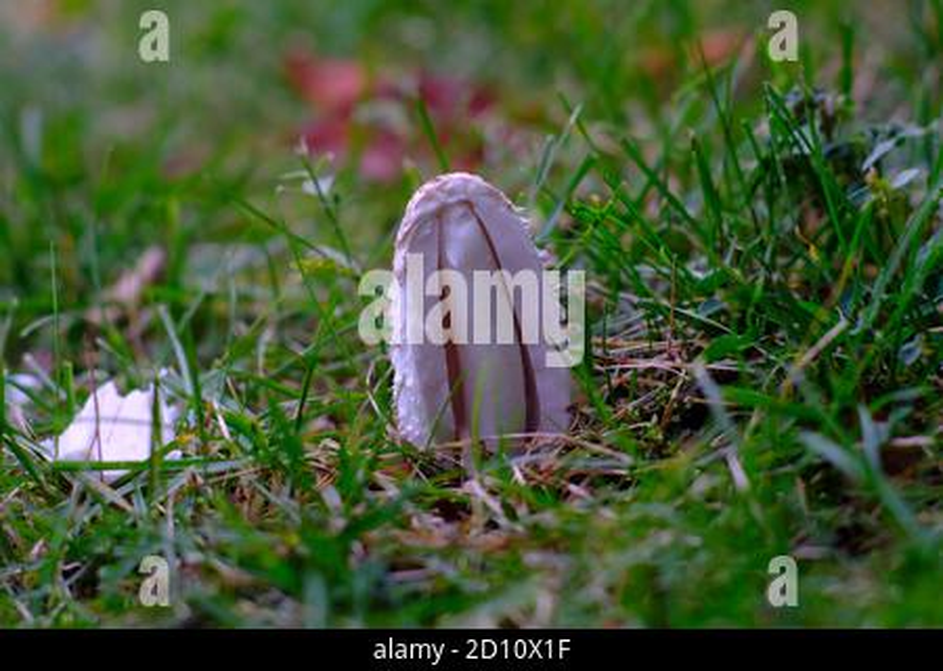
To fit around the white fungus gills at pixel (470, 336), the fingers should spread 4.4 cm.
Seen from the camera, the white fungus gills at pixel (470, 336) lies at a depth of 51.2 cm.
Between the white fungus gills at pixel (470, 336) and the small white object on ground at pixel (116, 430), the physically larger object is the white fungus gills.
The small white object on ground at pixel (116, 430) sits 56.8 cm from the camera.
